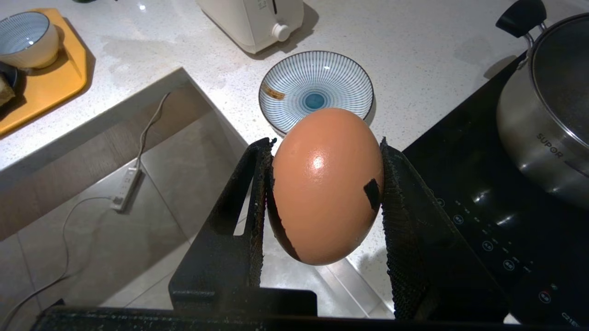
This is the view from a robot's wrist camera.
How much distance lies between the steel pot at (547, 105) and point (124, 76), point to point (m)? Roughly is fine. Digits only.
0.65

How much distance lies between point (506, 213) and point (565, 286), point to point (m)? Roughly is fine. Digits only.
0.10

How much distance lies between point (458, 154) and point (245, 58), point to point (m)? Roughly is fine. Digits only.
0.40

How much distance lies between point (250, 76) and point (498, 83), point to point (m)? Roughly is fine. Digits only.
0.42

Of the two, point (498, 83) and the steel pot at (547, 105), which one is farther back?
point (498, 83)

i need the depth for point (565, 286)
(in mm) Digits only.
348

